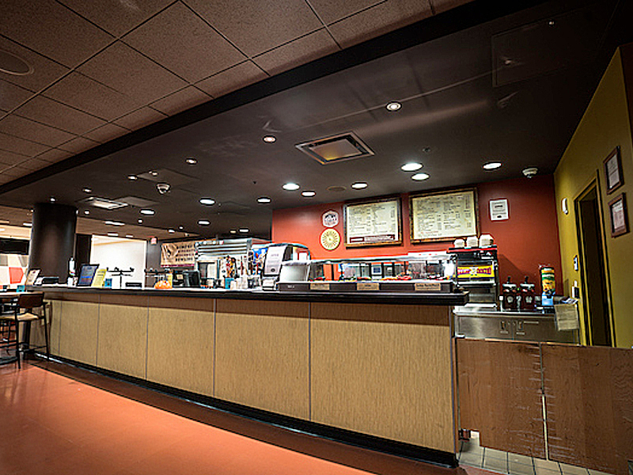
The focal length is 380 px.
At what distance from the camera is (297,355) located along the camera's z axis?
289cm

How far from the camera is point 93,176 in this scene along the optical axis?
562cm

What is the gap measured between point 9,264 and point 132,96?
1313cm

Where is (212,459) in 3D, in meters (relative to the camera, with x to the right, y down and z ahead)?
(-0.66, 1.41, 2.37)

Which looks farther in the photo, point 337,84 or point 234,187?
point 234,187

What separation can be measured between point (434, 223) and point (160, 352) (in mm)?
4645

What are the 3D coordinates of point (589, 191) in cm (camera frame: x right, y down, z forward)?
(260, -44, 368)

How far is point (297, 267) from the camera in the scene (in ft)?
12.9

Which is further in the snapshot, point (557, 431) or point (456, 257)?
point (456, 257)

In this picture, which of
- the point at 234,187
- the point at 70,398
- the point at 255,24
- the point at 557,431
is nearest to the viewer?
the point at 557,431

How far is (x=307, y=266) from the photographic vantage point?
154 inches

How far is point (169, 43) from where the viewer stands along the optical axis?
284 cm

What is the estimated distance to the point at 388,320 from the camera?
8.30 feet

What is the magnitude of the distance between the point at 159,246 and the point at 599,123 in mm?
14201

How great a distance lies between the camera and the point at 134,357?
4.11 m

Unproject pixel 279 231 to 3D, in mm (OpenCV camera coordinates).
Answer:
(-809, -129, 8166)

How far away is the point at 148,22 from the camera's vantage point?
2.60 meters

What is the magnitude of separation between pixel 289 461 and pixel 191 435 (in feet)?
2.79

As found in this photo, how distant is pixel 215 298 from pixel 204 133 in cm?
180

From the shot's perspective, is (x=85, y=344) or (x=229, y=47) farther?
(x=85, y=344)

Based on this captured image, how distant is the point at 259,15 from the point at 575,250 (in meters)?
4.06

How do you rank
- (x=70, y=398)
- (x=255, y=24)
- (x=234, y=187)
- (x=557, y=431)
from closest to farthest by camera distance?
(x=557, y=431) → (x=255, y=24) → (x=70, y=398) → (x=234, y=187)

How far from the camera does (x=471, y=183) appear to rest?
6.13 m
